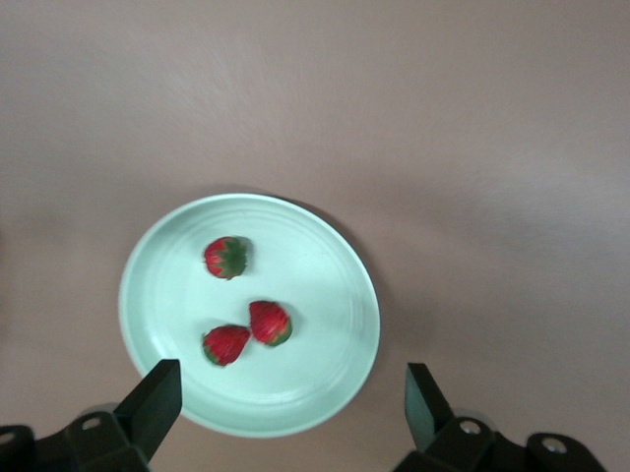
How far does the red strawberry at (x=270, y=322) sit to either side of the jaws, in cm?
left 2.5 cm
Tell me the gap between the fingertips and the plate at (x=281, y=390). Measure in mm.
167 mm
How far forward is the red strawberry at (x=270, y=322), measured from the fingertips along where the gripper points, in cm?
11.6 cm
